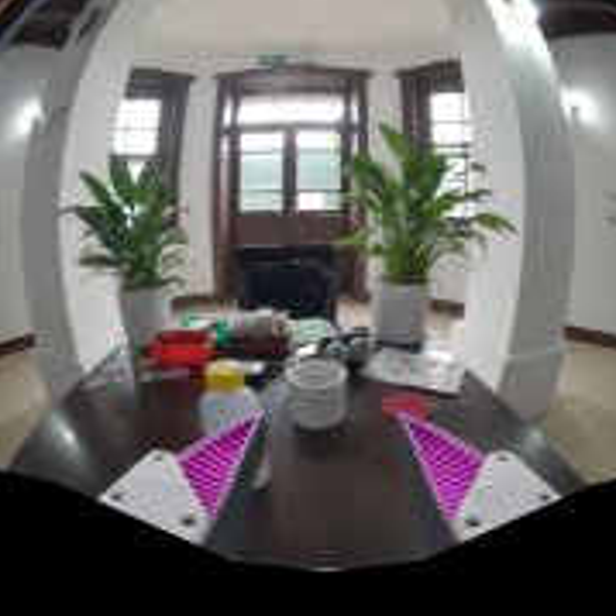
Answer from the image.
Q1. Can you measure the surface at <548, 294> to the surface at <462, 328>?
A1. Approximately 0.55 m

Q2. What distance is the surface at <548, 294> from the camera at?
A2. Approximately 1.08 m

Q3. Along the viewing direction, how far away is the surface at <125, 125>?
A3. Approximately 2.54 m

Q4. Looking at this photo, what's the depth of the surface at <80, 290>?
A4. Approximately 1.20 m

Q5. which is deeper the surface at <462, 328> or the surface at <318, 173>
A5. The surface at <318, 173>

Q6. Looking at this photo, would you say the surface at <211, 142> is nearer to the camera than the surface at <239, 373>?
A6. No

